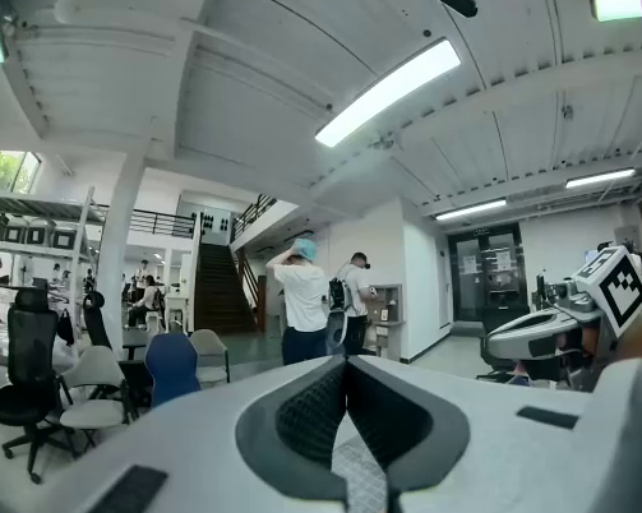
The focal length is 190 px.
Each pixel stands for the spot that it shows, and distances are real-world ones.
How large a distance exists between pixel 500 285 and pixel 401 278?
2952 mm

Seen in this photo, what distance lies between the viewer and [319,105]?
150.4 cm

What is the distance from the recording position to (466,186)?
8.398 ft

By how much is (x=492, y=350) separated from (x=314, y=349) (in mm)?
1651

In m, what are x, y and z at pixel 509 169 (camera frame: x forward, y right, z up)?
(1.866, 2.638, 1.293)

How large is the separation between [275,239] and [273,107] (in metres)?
3.803

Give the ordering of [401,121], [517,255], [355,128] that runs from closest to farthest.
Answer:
1. [355,128]
2. [401,121]
3. [517,255]

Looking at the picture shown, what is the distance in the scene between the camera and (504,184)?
2.206 m

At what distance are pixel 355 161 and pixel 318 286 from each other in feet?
5.192

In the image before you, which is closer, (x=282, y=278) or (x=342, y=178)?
(x=282, y=278)

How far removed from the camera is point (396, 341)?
2645mm

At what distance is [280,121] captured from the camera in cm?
170.9

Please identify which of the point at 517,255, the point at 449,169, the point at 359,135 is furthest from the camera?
the point at 517,255

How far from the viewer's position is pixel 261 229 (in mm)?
4378

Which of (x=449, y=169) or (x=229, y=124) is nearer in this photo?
(x=229, y=124)

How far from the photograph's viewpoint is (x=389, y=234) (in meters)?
3.129

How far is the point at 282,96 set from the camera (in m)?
1.410

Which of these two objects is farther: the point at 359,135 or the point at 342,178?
the point at 342,178

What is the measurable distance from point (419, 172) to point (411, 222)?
3.240 feet

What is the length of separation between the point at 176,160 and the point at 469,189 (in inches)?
166.23

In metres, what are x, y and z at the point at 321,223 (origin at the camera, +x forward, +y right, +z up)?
(4.509, -0.004, 0.769)

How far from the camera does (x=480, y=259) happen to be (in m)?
3.808

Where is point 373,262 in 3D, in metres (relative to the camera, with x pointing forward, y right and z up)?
(3.314, 0.924, -0.099)
